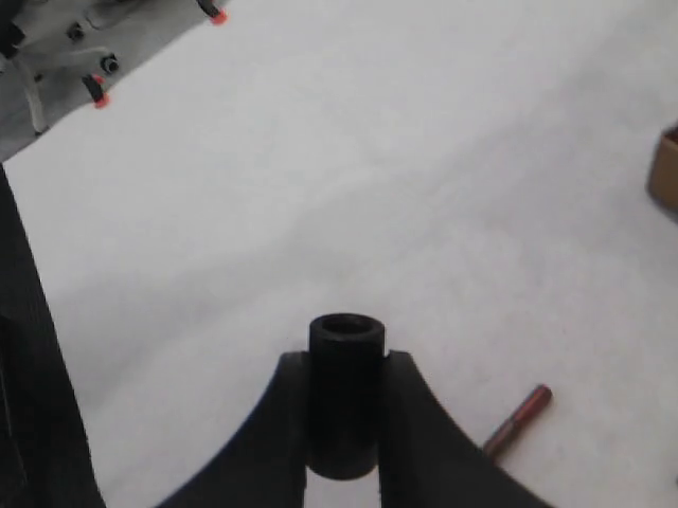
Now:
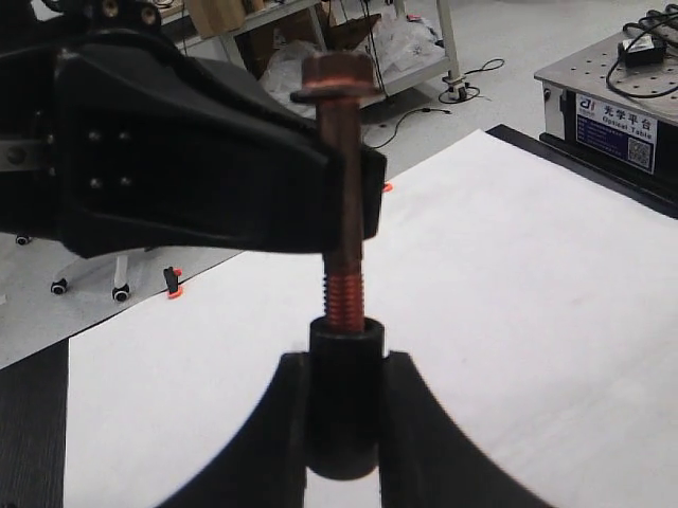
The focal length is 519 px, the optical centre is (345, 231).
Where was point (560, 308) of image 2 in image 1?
[495, 55]
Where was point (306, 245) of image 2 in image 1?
moved
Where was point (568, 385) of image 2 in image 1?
[502, 123]
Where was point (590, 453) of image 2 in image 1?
[521, 175]
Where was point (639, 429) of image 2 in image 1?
[564, 148]
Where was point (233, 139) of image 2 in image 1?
moved
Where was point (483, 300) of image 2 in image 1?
[421, 60]
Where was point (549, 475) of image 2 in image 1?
[485, 199]
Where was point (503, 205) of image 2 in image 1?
out of view
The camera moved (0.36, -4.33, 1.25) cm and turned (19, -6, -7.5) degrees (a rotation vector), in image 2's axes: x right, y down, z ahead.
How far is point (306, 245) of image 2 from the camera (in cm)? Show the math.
In image 1: it moved, so can't triangulate
Depth ≈ 10.8 cm
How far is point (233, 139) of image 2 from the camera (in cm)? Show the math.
In image 1: it moved, so can't triangulate
Depth ≈ 10.8 cm
